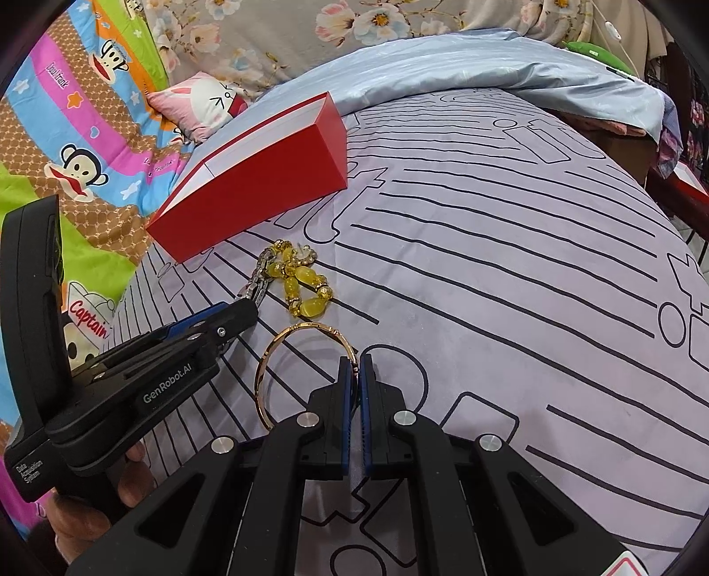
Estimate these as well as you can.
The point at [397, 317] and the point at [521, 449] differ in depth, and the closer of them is the point at [521, 449].
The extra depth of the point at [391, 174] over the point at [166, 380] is 5.4 in.
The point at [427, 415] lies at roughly 4.1 in from the camera.
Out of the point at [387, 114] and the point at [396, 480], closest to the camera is the point at [396, 480].
